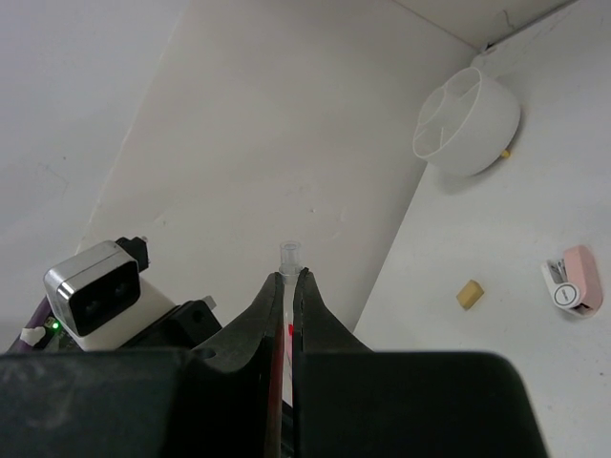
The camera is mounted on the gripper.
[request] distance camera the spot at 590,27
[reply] 0.498m
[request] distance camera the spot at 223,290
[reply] 0.746m
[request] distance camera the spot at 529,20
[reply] 0.665m
